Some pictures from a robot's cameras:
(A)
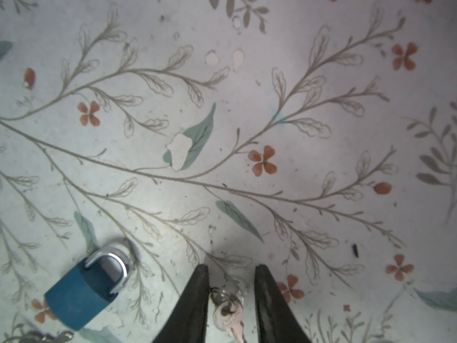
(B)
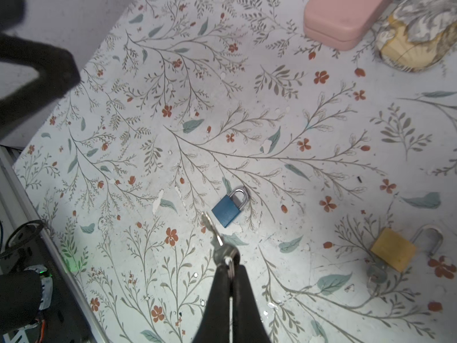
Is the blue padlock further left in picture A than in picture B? Yes
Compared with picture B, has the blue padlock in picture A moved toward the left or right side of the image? Left
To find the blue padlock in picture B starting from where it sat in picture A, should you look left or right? Right
